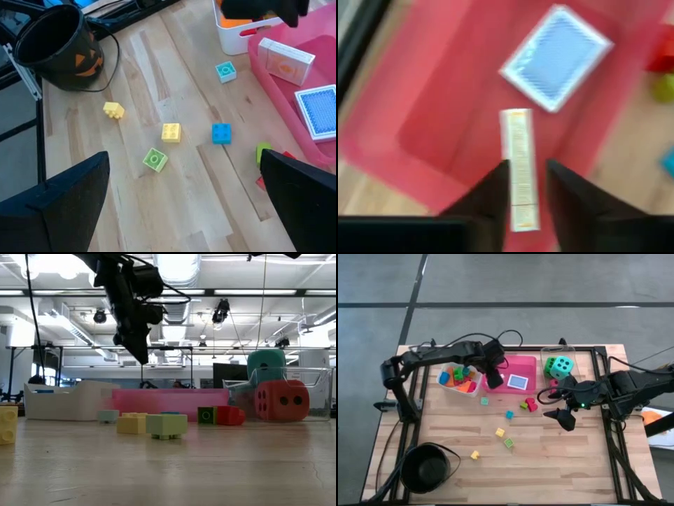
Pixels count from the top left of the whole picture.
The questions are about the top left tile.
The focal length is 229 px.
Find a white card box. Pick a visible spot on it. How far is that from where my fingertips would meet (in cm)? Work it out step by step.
Where the fingertips would meet: pixel (191, 162), depth: about 10.9 cm
White card box: pixel (288, 62), depth: about 39.2 cm
Ahead = object depth - fingertip depth = 39.2 - 10.9 = 28.3 cm
Right of the fingertips: about 19.5 cm
Down from the fingertips: about -12.4 cm
Total distance = sqrt(ahead^2 + right^2 + down^2) = sqrt(28.3^2 + 19.5^2 + (-12.4)^2) = 36.5 cm
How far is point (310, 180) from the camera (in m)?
0.075
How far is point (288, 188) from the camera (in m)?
0.086
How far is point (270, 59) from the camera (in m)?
0.410
